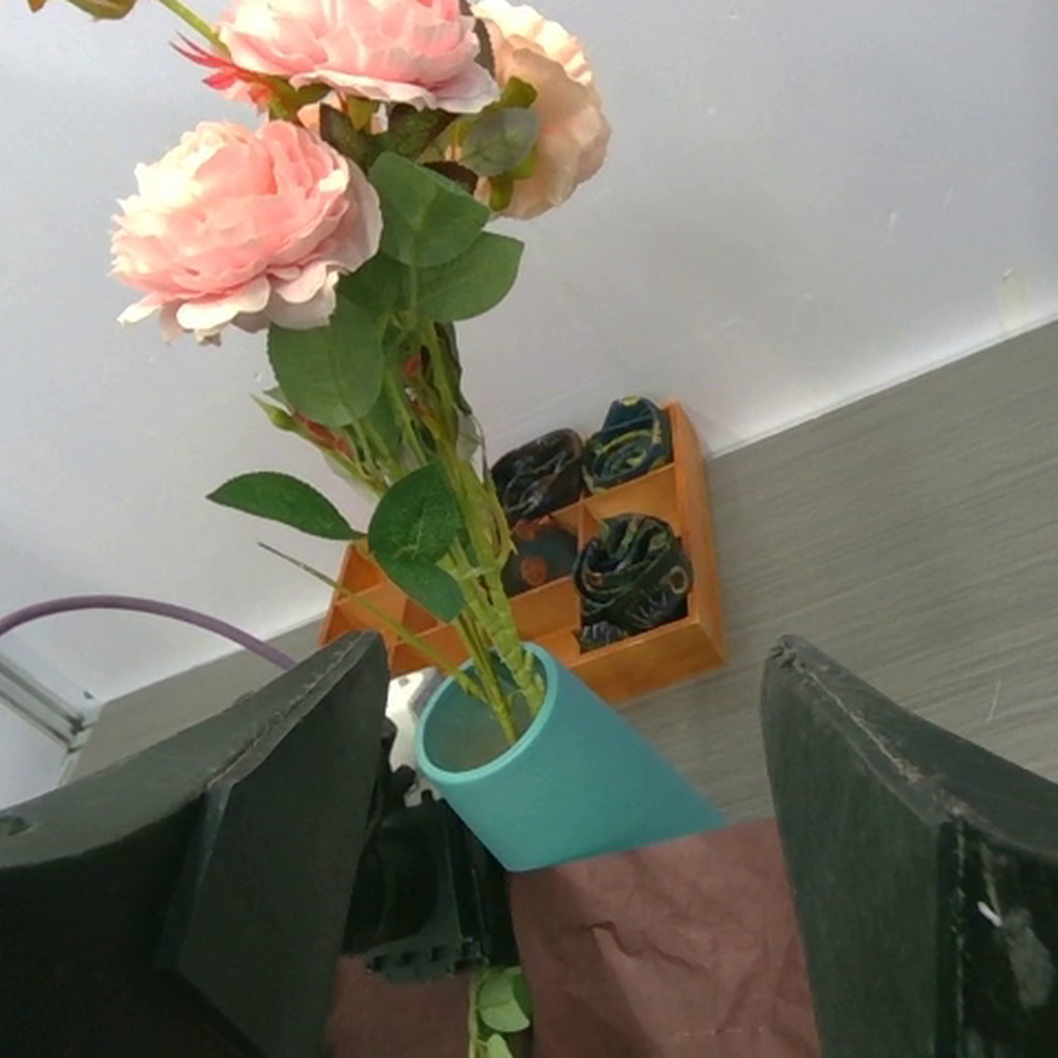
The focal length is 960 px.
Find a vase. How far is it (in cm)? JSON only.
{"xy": [567, 794], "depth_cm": 37.9}
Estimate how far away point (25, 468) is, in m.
0.86
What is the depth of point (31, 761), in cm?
103.4
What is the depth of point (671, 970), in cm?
37.8
